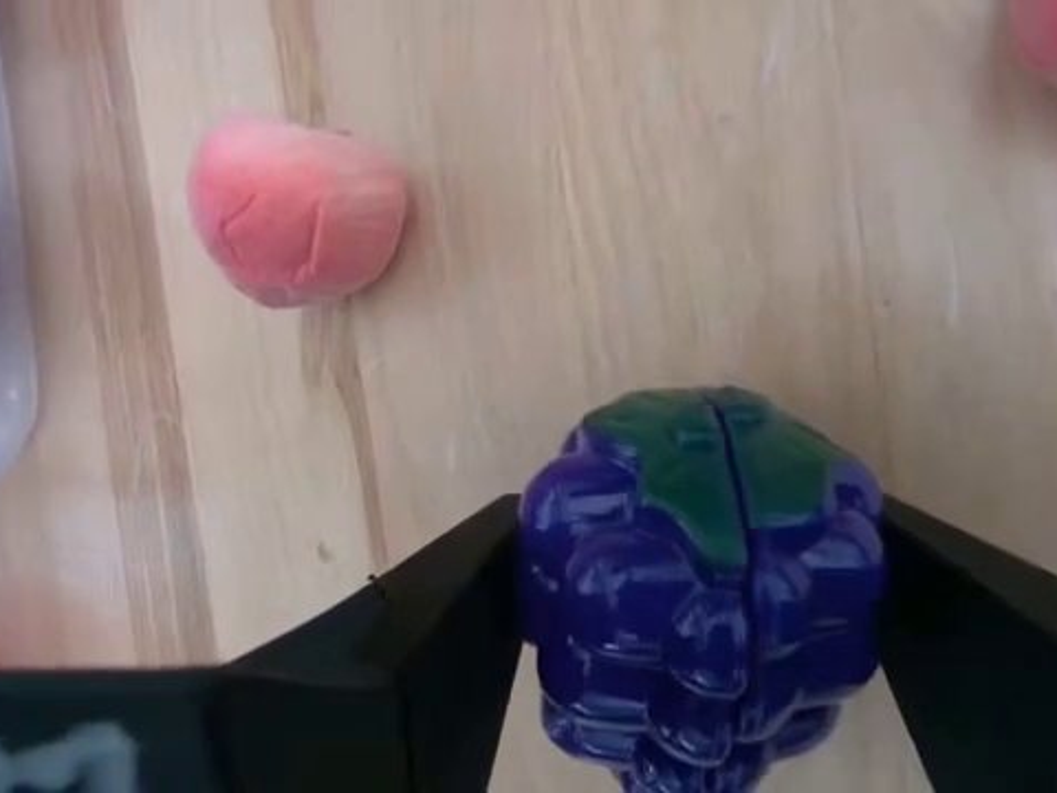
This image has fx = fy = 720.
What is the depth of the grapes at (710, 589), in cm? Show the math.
Real size ~ 4.3 cm
Edges: (518, 589), (884, 589)
Size in the image = 884 - 518 = 366 px
Depth = focal length * real size / size in the image = 720 * 4.3 / 366 = 8.5 cm
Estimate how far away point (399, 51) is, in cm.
13.1
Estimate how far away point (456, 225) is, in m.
0.129
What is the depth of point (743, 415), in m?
0.092
